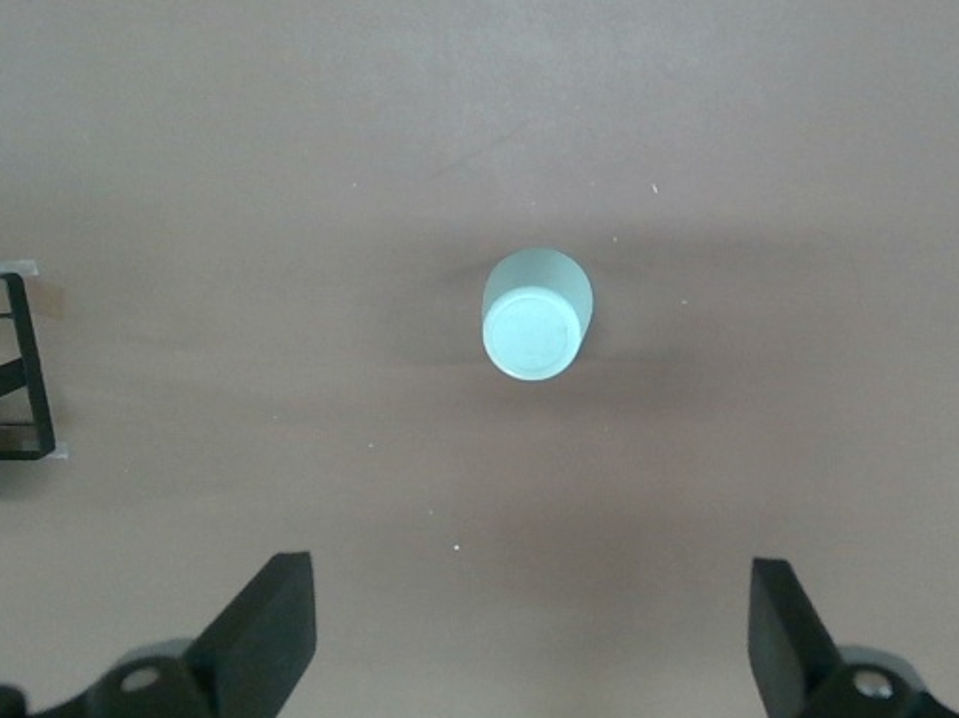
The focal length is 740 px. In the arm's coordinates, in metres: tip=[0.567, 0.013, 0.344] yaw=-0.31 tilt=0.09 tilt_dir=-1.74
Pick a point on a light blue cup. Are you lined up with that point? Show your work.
Light blue cup: at (537, 293)
Spot straight below the gripper: (557, 318)
Gap right in the image ≈ -0.011 m
Gap up in the image ≈ 0.014 m
Image right, in the arm's axes = (cos(yaw), sin(yaw)) = (cos(-0.31), sin(-0.31)) = (0.952, -0.305)
Image up, in the arm's axes = (-sin(yaw), cos(yaw)) = (0.305, 0.952)
Move = gap right * image right + gap up * image up = -0.011 * (0.952, -0.305) + 0.014 * (0.305, 0.952) = (-0.006, 0.017) m
New position = tip + move = (0.567, 0.013) + (-0.006, 0.017) = (0.561, 0.030) m
Length of the move = sqrt((-0.006)^2 + 0.017^2) = 0.018 m
Lined up (within 0.02 m)? 0.018 < 0.02, so yes
